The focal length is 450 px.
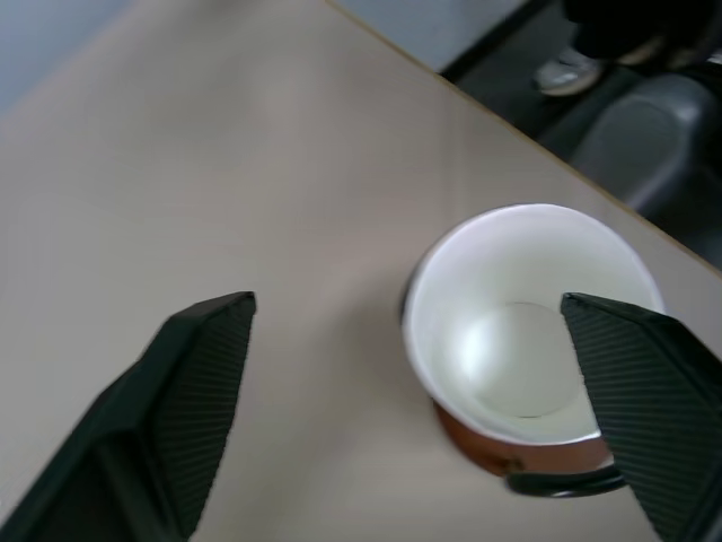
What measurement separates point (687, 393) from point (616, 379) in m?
0.02

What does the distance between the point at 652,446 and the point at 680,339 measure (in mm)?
18

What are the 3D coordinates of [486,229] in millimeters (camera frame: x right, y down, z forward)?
(49, -17, 173)

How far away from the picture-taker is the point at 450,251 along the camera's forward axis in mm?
172

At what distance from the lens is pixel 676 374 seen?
0.216 feet

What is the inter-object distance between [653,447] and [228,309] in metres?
0.08

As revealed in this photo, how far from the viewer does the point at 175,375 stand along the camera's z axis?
0.07 meters

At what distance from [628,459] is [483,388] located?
0.559 ft

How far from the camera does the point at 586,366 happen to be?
0.10 meters

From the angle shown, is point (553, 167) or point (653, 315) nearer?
point (653, 315)

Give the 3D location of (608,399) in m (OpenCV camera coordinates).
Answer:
(0.048, 0.024, 0.085)

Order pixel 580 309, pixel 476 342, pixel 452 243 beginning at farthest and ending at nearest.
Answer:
pixel 476 342
pixel 452 243
pixel 580 309

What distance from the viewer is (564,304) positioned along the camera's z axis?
0.348ft

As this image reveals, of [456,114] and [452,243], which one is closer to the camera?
[452,243]

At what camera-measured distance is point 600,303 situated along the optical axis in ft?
0.30

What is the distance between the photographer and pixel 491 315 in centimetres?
25.6

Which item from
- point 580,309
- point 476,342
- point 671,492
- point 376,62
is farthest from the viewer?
point 376,62

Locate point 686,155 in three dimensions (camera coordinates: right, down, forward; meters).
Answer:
(0.279, -0.101, 0.376)

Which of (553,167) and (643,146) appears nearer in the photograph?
(553,167)

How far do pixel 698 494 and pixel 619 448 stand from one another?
0.02 metres

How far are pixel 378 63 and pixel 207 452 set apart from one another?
0.35 metres

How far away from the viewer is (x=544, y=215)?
16.6cm

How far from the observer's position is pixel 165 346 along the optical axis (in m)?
0.07
